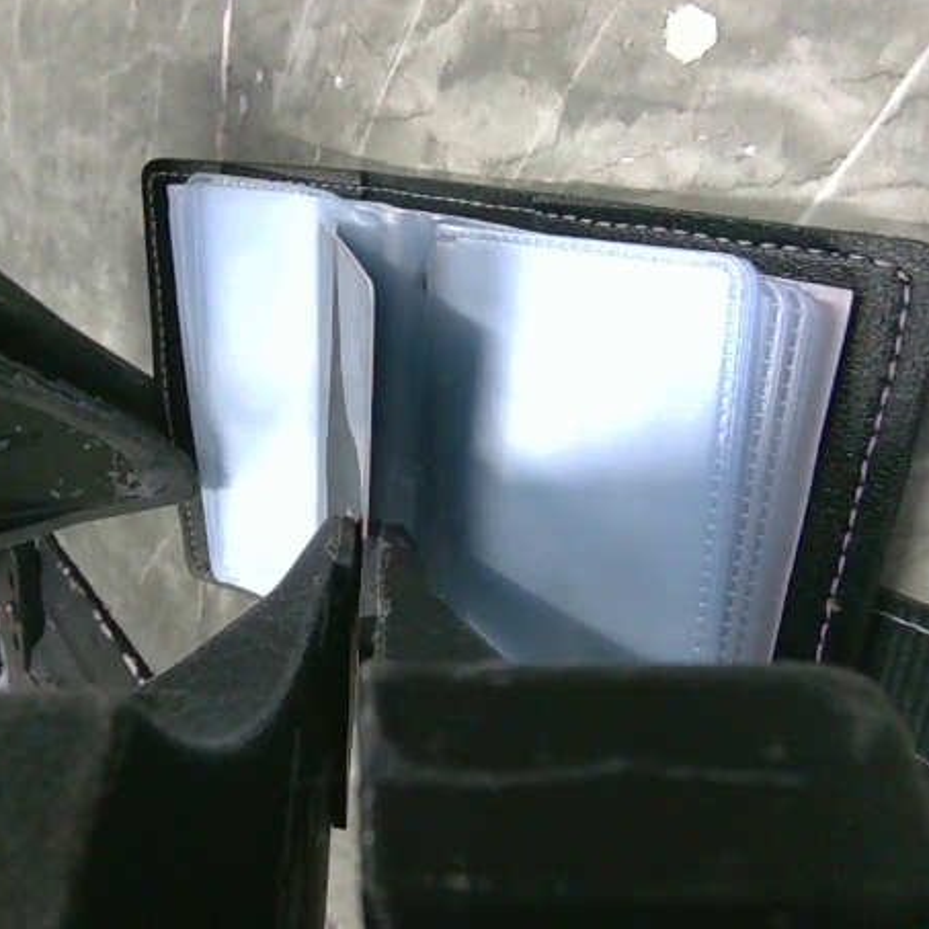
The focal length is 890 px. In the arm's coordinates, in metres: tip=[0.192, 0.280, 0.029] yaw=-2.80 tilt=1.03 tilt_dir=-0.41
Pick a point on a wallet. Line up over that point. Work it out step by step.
Wallet: pixel (583, 386)
Where the gripper would land: (468, 515)
Gap right in the picture: about 0.034 m
Gap up in the picture: about 0.030 m
Picture right, in the arm's axes = (cos(yaw), sin(yaw)) = (cos(-2.80), sin(-2.80)) = (-0.942, -0.335)
Picture up, in the arm's axes = (-sin(yaw), cos(yaw)) = (0.335, -0.942)
Move = gap right * picture right + gap up * picture up = 0.034 * (-0.942, -0.335) + 0.030 * (0.335, -0.942) = (-0.022, -0.040) m
New position = tip + move = (0.192, 0.280) + (-0.022, -0.040) = (0.170, 0.240) m
Distance to move = sqrt((-0.022)^2 + (-0.040)^2) = 0.046 m
Already lined up (within 0.02 m)? 0.046 >= 0.02, so no
